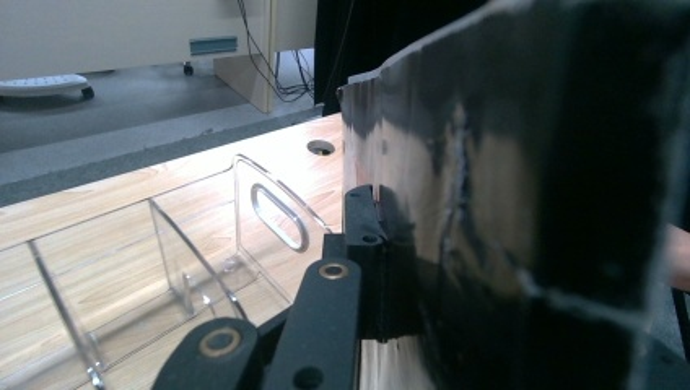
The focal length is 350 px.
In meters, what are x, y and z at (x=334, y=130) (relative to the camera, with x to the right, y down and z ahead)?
(-0.022, -0.124, 0.678)

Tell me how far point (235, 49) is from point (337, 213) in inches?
56.18

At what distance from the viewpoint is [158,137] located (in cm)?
161.7

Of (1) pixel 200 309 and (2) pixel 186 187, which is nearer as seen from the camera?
(2) pixel 186 187

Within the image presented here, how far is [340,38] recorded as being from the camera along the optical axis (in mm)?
1593

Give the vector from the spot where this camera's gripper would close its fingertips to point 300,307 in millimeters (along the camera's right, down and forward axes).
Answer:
(-18, 13, -50)

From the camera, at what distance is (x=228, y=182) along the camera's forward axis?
1.113ft

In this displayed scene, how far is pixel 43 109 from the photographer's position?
161.9cm

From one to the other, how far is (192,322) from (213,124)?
1603 millimetres

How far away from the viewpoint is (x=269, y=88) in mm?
1886

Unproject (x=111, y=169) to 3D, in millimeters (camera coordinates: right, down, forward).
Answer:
(-930, -101, 1392)

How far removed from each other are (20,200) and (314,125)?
119.0 cm

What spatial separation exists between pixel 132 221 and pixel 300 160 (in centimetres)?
32.1

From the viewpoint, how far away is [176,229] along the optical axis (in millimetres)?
260

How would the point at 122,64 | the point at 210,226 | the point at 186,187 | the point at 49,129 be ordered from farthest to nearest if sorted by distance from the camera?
1. the point at 49,129
2. the point at 122,64
3. the point at 210,226
4. the point at 186,187

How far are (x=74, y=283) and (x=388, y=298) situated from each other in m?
0.394

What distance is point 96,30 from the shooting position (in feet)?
4.060

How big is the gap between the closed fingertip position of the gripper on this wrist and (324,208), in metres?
0.390

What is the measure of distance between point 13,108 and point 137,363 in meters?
1.917

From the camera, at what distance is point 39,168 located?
1.336 metres

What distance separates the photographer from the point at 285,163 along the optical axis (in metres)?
0.569

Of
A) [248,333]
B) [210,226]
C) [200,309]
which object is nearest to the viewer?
[248,333]

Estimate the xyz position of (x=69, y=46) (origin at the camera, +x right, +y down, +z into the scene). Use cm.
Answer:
(-95.6, -51.6, 121.0)

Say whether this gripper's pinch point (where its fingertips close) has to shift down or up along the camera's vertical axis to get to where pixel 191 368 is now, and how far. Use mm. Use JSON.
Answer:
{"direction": "down", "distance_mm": 18}

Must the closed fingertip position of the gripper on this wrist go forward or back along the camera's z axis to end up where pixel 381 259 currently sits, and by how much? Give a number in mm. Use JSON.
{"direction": "back", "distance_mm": 27}

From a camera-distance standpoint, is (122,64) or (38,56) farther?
(122,64)

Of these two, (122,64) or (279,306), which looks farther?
(122,64)
